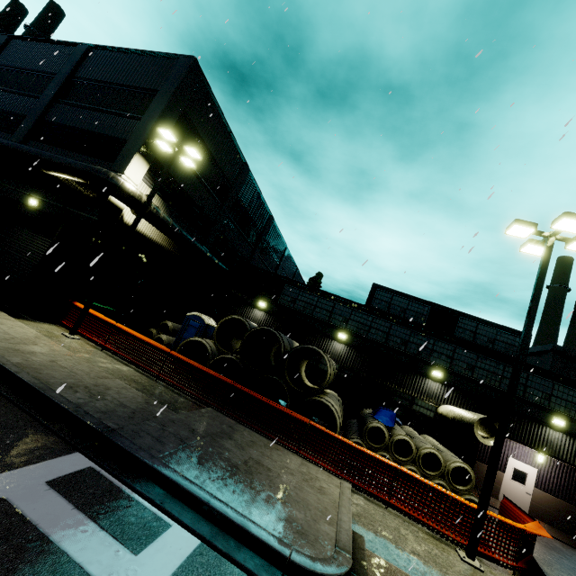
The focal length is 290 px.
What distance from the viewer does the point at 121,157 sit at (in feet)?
46.4

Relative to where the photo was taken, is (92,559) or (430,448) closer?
(92,559)

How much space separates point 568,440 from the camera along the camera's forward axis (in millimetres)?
15133

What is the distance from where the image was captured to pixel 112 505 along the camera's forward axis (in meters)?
4.52

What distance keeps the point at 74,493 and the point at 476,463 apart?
2075 centimetres

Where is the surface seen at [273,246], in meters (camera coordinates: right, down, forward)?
(-1.74, -4.90, 33.75)

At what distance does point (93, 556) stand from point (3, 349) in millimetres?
6867

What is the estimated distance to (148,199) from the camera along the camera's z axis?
13.4m

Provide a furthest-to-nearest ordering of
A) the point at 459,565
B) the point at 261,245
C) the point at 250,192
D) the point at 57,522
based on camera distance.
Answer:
the point at 261,245
the point at 250,192
the point at 459,565
the point at 57,522

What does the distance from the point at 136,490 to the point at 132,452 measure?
0.81 metres

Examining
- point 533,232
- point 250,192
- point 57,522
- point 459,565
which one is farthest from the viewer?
point 250,192

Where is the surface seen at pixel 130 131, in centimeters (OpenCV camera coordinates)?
(-811, -806, 1487)

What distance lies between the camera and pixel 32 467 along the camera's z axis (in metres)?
4.57

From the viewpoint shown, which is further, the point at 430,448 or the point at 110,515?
the point at 430,448

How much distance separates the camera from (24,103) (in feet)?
57.5

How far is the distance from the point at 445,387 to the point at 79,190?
22593 mm

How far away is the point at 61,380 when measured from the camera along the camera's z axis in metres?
7.43

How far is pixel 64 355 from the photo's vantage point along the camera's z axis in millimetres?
9234

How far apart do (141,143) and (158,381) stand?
1133 centimetres

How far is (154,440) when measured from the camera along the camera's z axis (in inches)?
254

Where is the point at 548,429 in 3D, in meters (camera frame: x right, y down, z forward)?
(13.96, 7.59, 15.43)

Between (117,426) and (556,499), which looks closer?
(117,426)

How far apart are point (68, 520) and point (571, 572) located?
1586 cm
